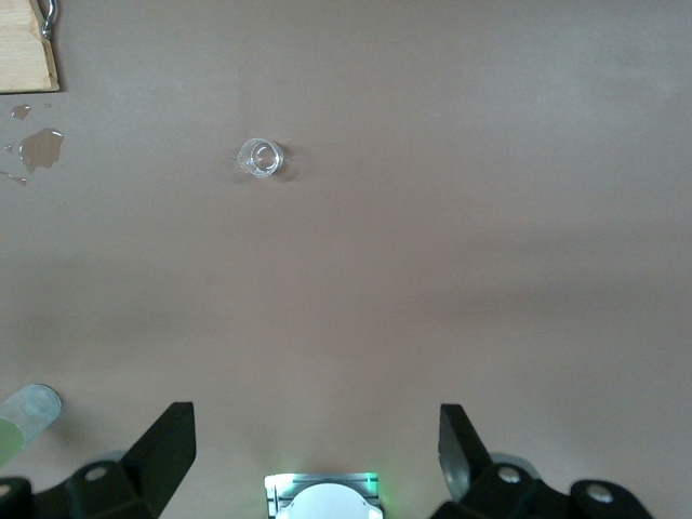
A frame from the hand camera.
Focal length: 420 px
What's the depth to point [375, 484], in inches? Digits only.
28.8
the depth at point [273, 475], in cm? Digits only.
72.4
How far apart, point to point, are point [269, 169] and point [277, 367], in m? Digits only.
0.308
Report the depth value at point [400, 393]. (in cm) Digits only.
67.9
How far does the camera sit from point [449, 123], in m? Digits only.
0.566
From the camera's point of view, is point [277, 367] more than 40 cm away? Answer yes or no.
yes
